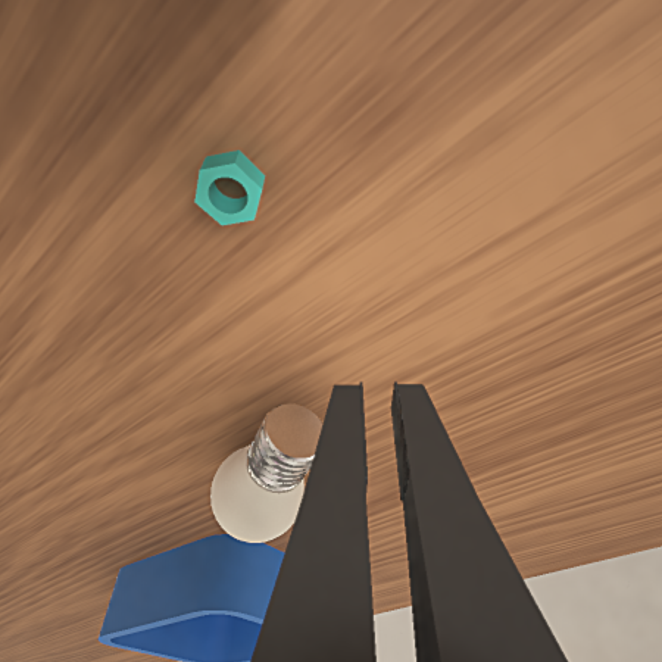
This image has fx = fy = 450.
> Give me the range from the camera to the bulb at (267, 475).
17.3 cm
> how far away is the tray at (193, 592) from the camera in this shot
26.9 cm
> Distance from camera to pixel (614, 612) minus distance to the nut at (221, 202): what is it?
29.5 cm
> Which one is less deep in the scene, pixel (281, 384) or pixel (547, 191)?
pixel (547, 191)
> How far away from the viewer does pixel (293, 74) sit?
10.6 cm
> Check whether pixel (655, 89) lies at a greater depth than pixel (631, 312).
no
